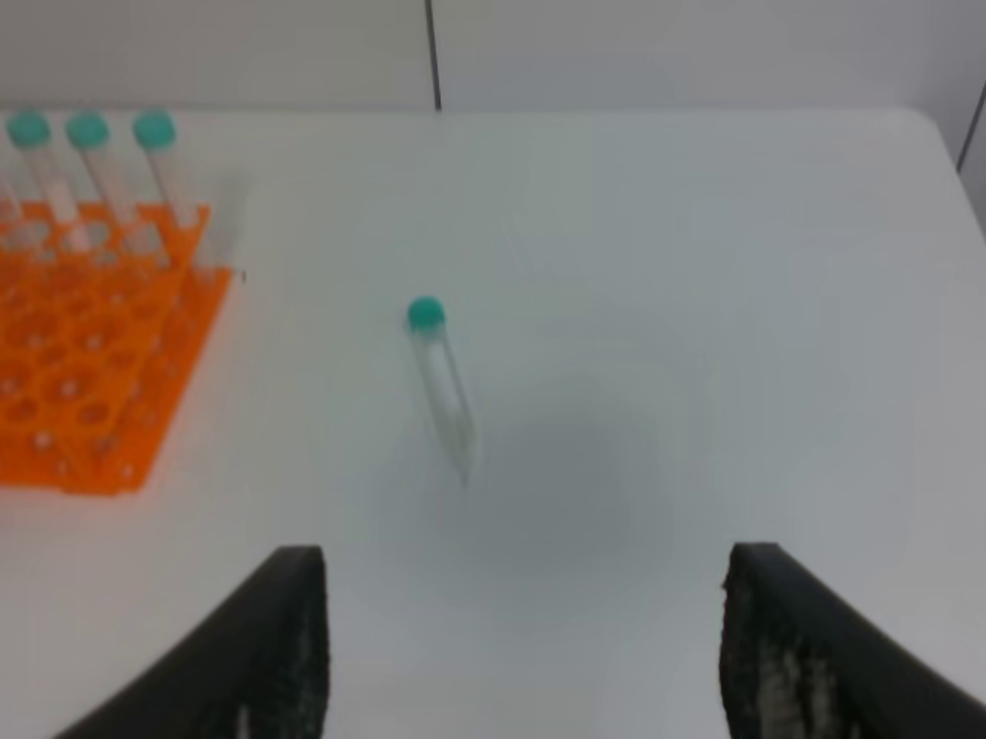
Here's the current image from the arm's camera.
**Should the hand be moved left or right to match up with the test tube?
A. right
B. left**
B.

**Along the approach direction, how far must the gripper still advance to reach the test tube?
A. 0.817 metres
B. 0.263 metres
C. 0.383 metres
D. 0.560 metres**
C.

